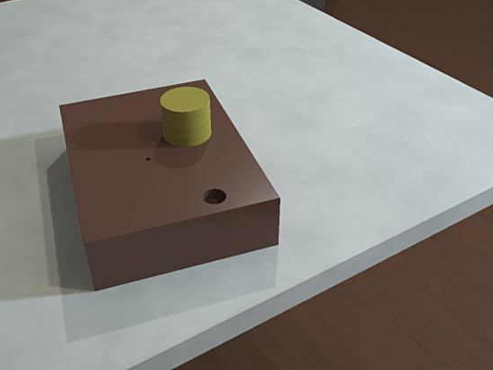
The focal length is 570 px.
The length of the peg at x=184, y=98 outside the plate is 1.5 inches.
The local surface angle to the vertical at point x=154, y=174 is 90°.
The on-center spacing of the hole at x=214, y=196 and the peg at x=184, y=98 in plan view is 3.9 inches.
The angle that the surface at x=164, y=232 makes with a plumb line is 0°.
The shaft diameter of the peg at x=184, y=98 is 1.8 inches.
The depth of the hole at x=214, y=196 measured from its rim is 0.4 inches.
